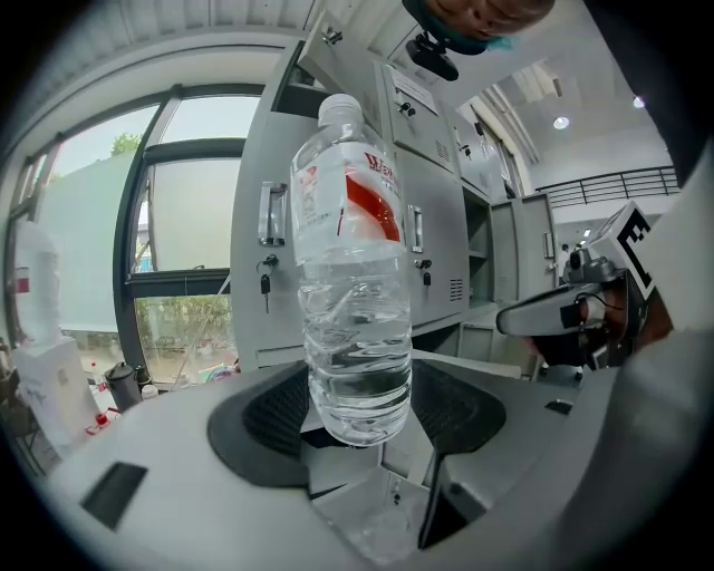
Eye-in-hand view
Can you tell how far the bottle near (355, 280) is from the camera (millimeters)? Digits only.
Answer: 63
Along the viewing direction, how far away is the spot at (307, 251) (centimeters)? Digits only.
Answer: 6.8
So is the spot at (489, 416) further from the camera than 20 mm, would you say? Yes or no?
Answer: yes
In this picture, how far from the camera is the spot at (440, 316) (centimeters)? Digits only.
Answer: 41.7
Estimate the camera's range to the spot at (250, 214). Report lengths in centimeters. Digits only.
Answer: 23.0
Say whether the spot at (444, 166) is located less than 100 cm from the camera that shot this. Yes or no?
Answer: yes
